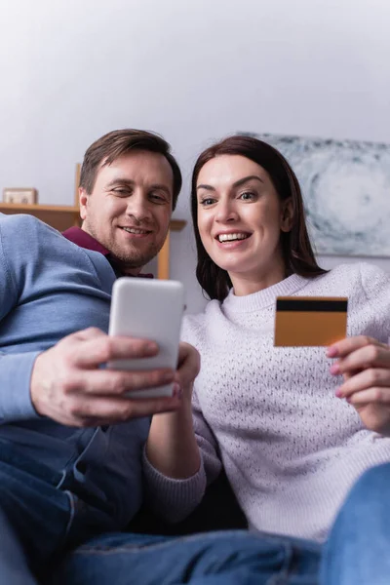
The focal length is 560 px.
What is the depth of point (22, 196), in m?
2.781
